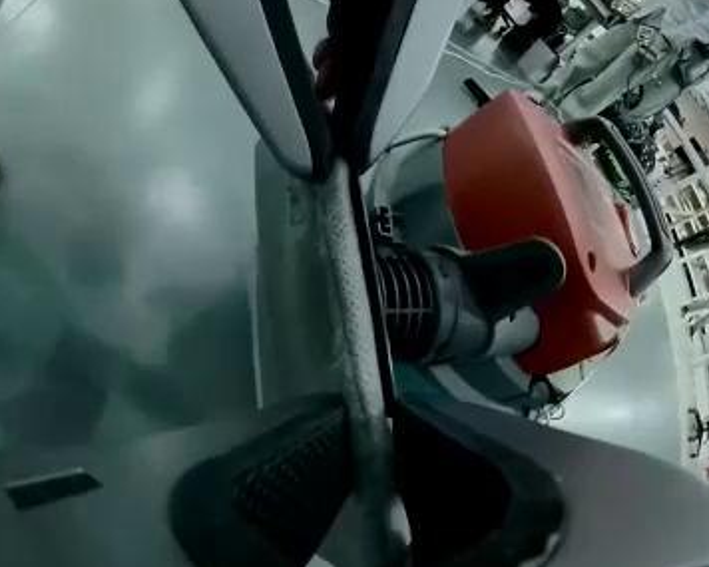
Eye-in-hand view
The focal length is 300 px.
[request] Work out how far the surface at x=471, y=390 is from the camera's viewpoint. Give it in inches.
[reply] roughly 7.1 in
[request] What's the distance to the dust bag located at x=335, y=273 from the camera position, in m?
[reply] roughly 0.103 m
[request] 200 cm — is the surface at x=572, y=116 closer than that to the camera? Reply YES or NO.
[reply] YES
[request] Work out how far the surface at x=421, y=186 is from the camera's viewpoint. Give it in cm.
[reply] roughly 19.5 cm
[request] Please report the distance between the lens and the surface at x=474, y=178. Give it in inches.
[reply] roughly 6.1 in
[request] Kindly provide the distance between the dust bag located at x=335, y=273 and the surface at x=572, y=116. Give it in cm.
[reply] roughly 185.7 cm
